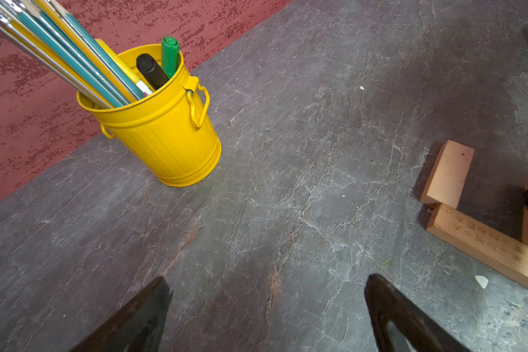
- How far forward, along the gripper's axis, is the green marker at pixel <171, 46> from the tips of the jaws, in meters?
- Something like 0.141 meters.
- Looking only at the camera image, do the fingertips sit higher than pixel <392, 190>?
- No.
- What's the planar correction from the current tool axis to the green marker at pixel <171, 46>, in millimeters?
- To center the green marker at pixel <171, 46> on the tool axis, the gripper moves 84 millimeters to the left and 99 millimeters up.
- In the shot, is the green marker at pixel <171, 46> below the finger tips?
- No.
